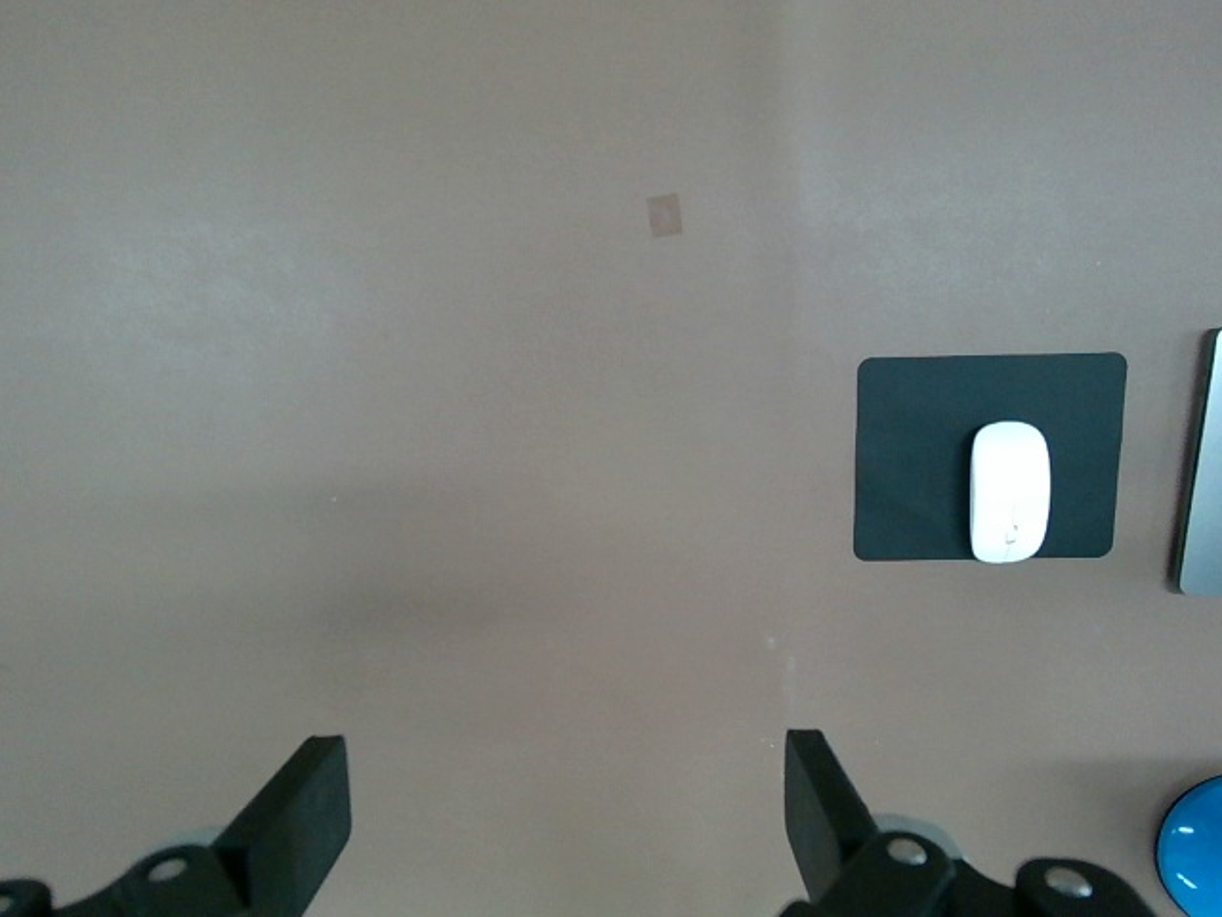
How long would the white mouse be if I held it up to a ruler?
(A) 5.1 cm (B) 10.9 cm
B
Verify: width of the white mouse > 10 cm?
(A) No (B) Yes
A
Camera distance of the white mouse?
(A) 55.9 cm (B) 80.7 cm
A
